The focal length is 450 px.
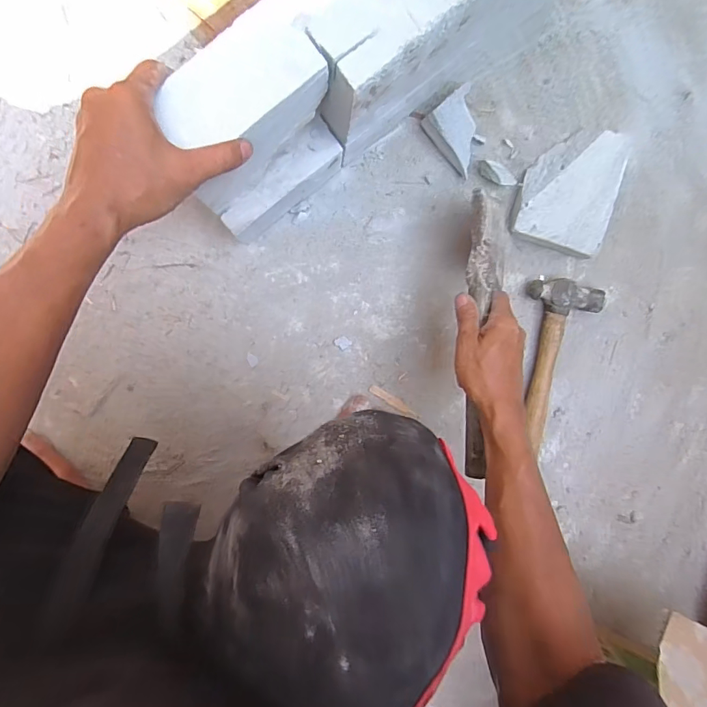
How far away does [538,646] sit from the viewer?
35.8 cm

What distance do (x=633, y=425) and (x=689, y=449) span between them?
0.09 meters

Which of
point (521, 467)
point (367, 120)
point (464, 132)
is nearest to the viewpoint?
point (521, 467)

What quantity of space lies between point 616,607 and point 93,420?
0.76m

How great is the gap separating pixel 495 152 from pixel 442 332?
24.3cm

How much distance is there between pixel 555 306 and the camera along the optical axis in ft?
1.92

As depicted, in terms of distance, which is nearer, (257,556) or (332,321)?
(257,556)

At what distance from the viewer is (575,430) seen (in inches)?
24.76

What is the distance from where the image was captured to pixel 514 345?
0.46 meters

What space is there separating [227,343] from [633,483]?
0.60 m

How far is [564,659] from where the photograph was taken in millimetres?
344

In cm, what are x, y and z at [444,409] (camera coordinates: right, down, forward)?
(12.3, 7.6, 61.0)

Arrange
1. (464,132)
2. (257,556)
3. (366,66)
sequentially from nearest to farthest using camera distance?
(257,556)
(366,66)
(464,132)

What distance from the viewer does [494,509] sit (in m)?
0.42

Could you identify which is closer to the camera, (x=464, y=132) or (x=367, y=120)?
(x=367, y=120)

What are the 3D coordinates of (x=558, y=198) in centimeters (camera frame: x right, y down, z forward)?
(26.0, -19.6, 56.7)

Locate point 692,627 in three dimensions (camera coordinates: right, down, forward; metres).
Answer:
(0.373, 0.301, 0.494)

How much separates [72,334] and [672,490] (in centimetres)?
83.4

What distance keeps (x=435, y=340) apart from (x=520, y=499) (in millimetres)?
251

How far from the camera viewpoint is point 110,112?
321 mm

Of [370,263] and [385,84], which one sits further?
[370,263]

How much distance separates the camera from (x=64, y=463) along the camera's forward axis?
0.57m

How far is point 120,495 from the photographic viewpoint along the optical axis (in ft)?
1.21
